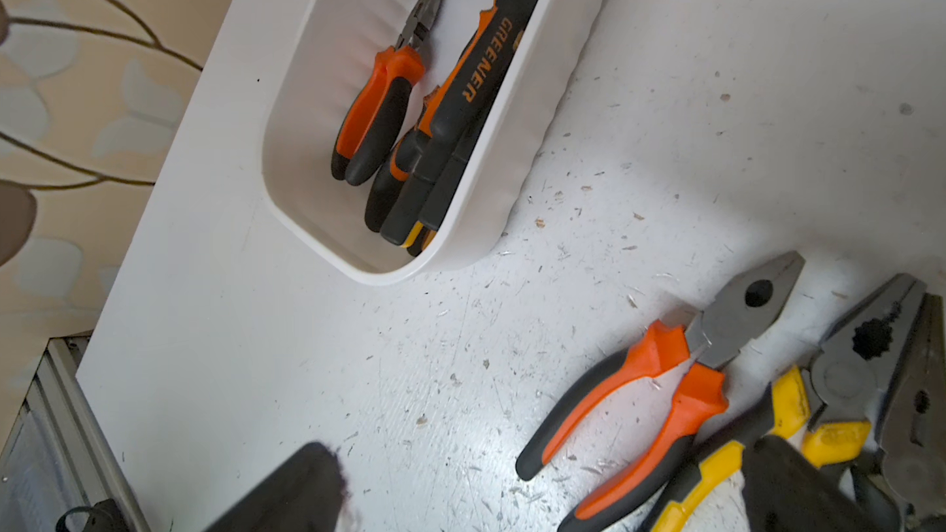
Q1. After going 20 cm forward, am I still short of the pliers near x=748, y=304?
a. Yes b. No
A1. b. No

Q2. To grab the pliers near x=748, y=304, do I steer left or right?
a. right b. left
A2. a. right

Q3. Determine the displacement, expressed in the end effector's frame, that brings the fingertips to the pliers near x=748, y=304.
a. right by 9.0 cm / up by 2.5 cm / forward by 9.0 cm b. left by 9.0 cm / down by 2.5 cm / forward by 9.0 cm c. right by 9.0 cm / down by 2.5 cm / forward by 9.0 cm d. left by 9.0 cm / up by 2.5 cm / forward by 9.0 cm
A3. c. right by 9.0 cm / down by 2.5 cm / forward by 9.0 cm

